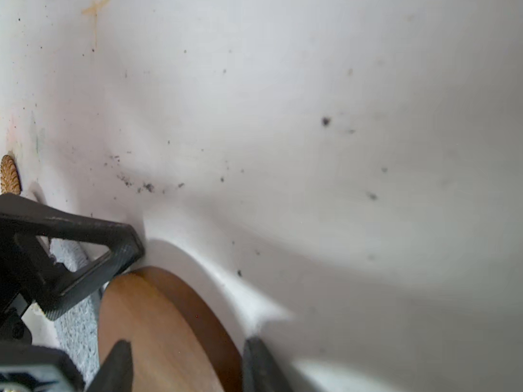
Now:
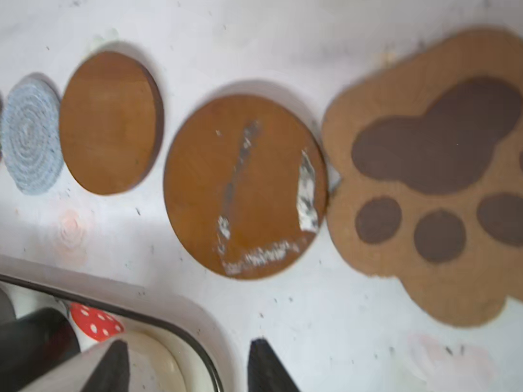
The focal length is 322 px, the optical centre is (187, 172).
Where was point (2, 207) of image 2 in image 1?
hidden
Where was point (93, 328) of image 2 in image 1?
out of view
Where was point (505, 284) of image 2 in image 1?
out of view
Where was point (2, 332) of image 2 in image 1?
out of view
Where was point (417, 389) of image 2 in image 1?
out of view
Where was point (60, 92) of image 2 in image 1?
hidden
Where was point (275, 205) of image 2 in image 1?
out of view
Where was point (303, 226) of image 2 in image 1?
out of view
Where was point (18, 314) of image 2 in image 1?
out of view
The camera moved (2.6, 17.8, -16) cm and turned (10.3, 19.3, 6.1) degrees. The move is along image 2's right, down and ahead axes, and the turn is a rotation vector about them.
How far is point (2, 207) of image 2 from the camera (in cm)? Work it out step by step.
Match in image 1: hidden, so can't triangulate
Estimated depth ≈ 36.7 cm
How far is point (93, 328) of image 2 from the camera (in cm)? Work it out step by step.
Match in image 1: out of view, so can't triangulate
Estimated depth ≈ 28.8 cm
